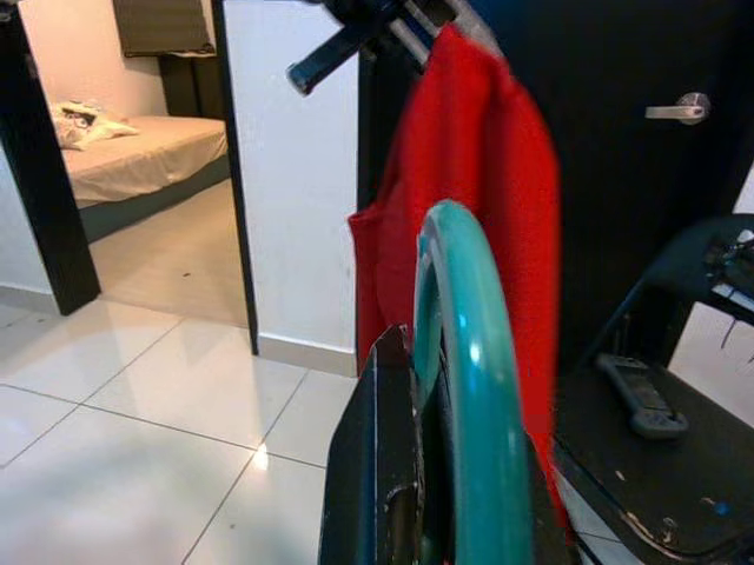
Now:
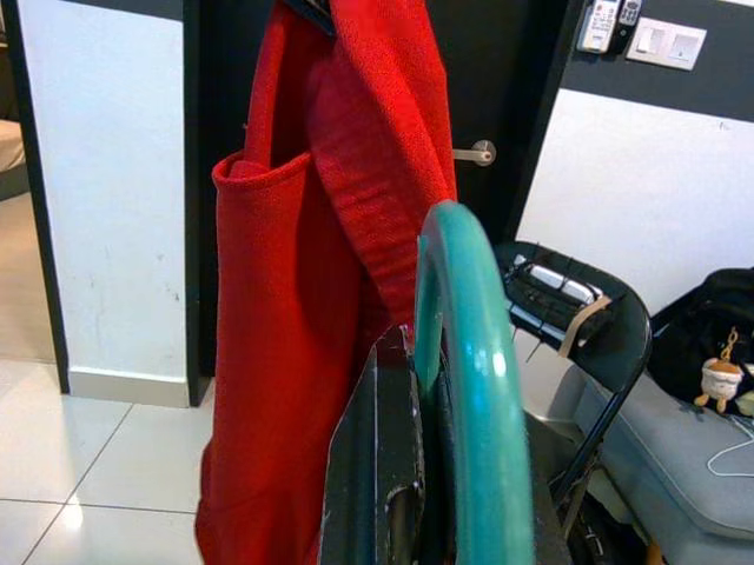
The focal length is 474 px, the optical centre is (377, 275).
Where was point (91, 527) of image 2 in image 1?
[275, 475]
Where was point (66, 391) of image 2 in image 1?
[256, 353]
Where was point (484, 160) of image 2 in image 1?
[692, 117]
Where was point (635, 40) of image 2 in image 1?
out of view
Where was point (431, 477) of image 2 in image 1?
on the gripper
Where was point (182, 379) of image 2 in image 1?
[351, 351]
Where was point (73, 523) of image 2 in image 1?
[262, 468]
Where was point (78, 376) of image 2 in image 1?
[265, 340]
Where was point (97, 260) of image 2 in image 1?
[281, 237]
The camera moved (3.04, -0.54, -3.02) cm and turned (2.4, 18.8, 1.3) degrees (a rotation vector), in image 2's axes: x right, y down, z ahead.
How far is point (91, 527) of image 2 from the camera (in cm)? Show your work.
In image 1: (275, 475)
Lens distortion: small
Without the rotation = (275, 475) rotated by (-2.4, -18.8, -1.3) degrees = (94, 534)
Shift in y = 534 − 527 = 7 px, too small to triangulate
Estimated depth ≈ 100.3 cm
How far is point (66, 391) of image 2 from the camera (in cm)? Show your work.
In image 1: (256, 353)
Lens distortion: small
Without the rotation = (256, 353) rotated by (-2.4, -18.8, -1.3) degrees = (68, 393)
Shift in x = 68 − 66 = 2 px, too small to triangulate
Estimated depth ≈ 131.8 cm
